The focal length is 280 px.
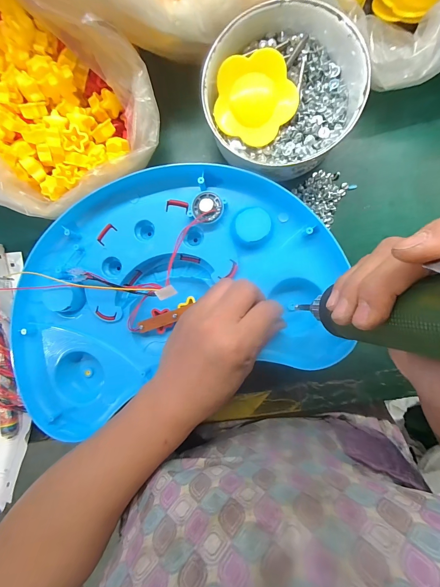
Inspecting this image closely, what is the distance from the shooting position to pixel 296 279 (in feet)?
0.896

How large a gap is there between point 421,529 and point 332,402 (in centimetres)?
15.2

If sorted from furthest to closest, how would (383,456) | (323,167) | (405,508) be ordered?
(323,167) → (383,456) → (405,508)

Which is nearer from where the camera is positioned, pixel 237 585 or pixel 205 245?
pixel 237 585

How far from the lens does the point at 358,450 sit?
252mm

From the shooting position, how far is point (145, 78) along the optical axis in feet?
0.822

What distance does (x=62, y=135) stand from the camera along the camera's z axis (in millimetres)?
271

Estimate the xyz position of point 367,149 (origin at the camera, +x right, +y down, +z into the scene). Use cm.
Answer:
(15.4, -15.1, 29.9)

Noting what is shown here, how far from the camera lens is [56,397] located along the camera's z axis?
28.0cm

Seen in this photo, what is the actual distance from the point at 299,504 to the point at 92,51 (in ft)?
1.289

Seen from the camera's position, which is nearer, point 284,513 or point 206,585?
point 206,585

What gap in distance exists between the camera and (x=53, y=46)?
0.857 ft

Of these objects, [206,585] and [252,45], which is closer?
[206,585]

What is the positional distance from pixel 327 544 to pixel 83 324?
0.865 ft

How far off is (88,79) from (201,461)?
38.1 cm

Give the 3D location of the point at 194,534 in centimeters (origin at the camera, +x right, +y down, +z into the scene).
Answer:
(-1.6, 14.9, 17.0)

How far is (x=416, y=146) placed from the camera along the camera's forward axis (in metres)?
0.299

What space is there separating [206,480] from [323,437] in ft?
0.398

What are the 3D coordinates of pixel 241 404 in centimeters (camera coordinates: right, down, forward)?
(2.3, 12.4, 30.8)

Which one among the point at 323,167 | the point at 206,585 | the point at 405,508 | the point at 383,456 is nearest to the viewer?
the point at 206,585

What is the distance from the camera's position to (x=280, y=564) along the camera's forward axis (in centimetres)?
15.3

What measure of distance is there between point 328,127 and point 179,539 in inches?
14.09

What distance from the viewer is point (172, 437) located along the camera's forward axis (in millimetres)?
210
